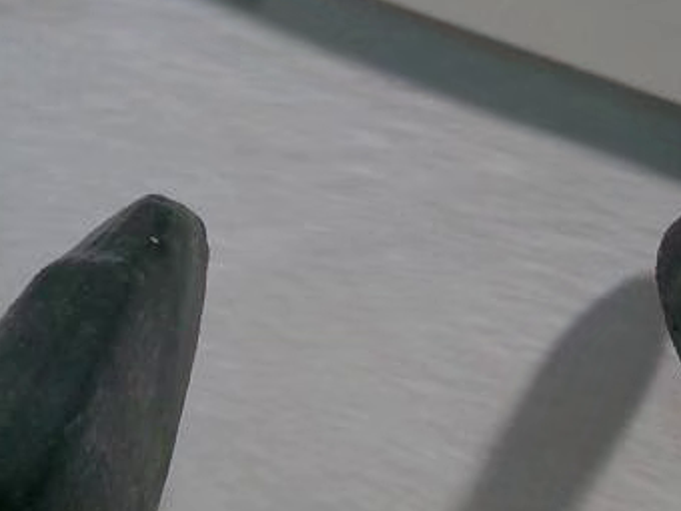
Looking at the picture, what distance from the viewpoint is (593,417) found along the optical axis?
0.127 metres

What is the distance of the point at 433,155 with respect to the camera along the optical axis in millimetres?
124

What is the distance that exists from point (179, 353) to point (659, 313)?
6.8 centimetres

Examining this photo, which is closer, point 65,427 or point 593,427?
point 65,427

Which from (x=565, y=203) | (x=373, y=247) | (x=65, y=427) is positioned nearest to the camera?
(x=65, y=427)

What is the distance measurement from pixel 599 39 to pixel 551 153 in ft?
0.060

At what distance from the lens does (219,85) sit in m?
0.142

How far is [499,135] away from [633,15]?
2.7 centimetres

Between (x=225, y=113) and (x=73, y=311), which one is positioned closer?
(x=73, y=311)

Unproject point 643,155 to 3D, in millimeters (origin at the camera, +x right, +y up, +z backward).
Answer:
(41, 13, -106)

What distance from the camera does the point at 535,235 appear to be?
0.120 m

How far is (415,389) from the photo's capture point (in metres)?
0.146

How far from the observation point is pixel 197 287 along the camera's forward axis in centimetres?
9.8

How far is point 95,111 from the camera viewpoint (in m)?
0.165

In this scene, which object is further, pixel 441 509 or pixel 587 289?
pixel 441 509

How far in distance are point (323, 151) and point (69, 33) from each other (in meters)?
0.063

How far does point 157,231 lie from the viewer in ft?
0.282

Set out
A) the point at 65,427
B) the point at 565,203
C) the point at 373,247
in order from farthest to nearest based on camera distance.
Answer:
the point at 373,247
the point at 565,203
the point at 65,427

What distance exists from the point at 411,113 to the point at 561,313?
38 mm

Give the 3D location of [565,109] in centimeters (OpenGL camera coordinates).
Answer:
(3.1, 2.0, -10.9)

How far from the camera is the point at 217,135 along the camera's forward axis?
148 millimetres

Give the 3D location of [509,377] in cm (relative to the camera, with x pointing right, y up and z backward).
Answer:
(2.8, -2.0, -13.3)

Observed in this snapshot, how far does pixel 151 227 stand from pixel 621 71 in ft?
0.202
